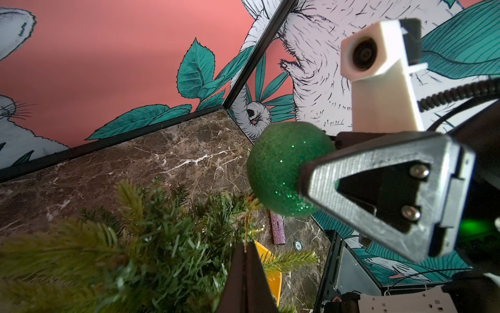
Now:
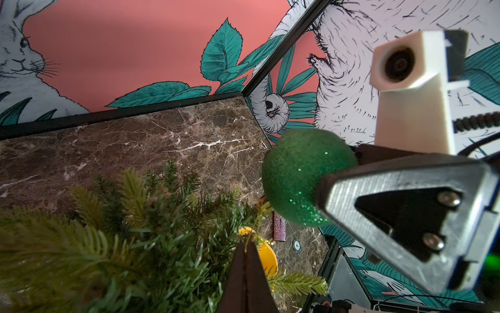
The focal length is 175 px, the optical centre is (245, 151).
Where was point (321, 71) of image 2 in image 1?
[293, 74]
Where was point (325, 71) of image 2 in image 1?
[297, 73]
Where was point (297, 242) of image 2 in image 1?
[298, 242]
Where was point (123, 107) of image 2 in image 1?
[104, 138]
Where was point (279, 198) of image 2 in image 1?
moved
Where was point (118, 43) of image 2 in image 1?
[90, 77]
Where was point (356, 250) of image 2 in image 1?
[357, 240]
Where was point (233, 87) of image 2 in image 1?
[214, 102]
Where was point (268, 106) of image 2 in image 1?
[250, 114]
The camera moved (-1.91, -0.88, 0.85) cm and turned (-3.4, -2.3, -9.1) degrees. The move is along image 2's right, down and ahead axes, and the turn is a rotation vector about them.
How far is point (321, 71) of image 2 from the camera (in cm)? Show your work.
Same point in image 1: (293, 74)
Lens distortion: small, but non-square pixels can throw off triangulation
Estimated depth ≈ 61.2 cm
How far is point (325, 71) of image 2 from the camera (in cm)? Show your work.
Same point in image 1: (297, 73)
Lens distortion: small
Without the rotation = (297, 73) rotated by (3.4, 2.3, 9.1) degrees = (319, 69)
Shift in x = 319 − 325 = -6 px, too small to triangulate
Estimated depth ≈ 60.2 cm
